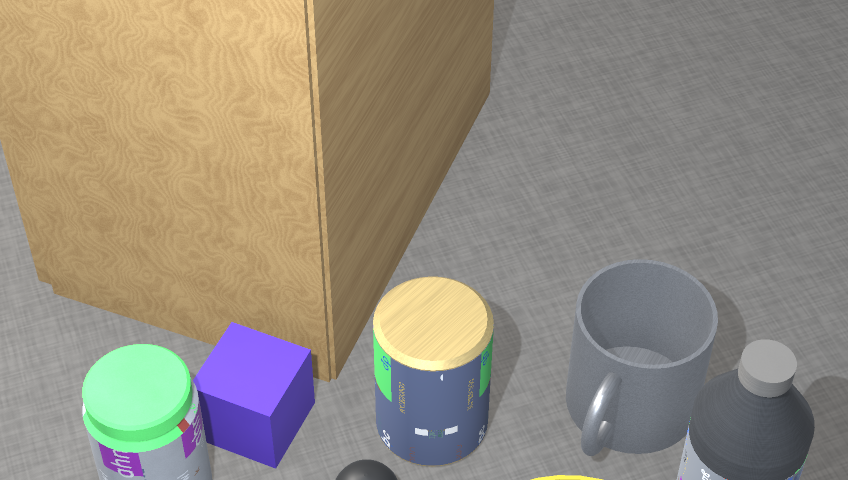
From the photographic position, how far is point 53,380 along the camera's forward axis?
105.9cm

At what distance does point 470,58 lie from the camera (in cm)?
116.2

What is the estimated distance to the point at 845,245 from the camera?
1.14m

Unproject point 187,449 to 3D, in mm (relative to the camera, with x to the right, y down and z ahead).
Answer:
(-141, 125, 932)

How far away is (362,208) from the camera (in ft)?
3.30

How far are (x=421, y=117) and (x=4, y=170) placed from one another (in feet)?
1.11

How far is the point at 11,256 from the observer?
1.13m

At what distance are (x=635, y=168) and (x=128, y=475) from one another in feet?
1.55

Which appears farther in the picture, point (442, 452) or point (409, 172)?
point (409, 172)

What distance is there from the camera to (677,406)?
0.99 m

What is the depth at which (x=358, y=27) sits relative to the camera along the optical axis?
0.90 metres

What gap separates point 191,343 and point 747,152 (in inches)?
17.81

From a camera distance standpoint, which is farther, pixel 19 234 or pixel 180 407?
pixel 19 234

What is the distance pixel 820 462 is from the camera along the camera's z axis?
101.7cm

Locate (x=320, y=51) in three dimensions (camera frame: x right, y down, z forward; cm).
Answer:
(-5.6, -10.2, 84.9)

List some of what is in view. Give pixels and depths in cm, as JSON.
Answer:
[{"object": "bottle", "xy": [750, 421], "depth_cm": 86.2}, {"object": "can", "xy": [432, 370], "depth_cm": 93.3}]

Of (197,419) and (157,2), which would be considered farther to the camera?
(197,419)

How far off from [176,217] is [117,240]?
0.06m
